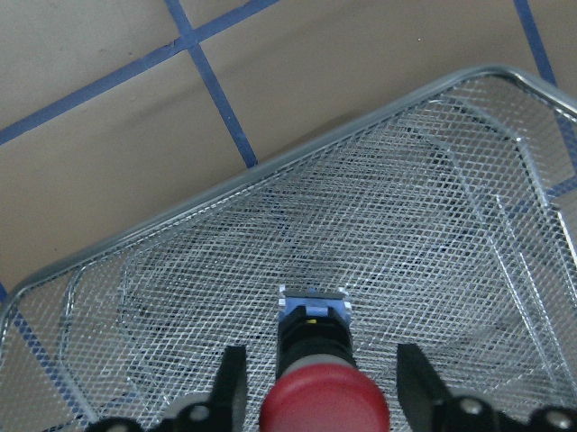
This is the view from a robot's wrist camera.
### Fingertips to the red cap: how far? (in cm) Round it. Number only.
3

